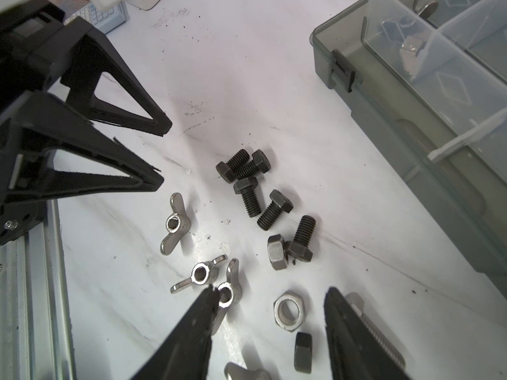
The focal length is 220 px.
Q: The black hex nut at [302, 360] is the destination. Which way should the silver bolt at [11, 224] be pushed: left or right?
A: right
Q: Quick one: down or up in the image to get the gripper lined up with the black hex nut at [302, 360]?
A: down
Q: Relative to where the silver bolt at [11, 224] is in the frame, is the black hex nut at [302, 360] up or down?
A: down
